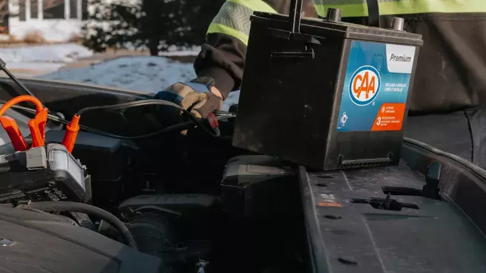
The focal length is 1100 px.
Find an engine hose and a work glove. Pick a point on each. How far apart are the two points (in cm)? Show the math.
Engine hose: at (89, 213), depth ≈ 157.3 cm
Work glove: at (194, 96), depth ≈ 196.2 cm
Gap in the image plane ≈ 24.8 cm
Depth gap = 196.2 - 157.3 = 38.9 cm
Straight-line distance = sqrt(gap in the image plane^2 + depth gap^2) = sqrt(24.8^2 + 38.9^2) = 46.1 cm
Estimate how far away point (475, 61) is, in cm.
210.4
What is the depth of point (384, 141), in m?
1.69
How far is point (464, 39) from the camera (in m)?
2.10
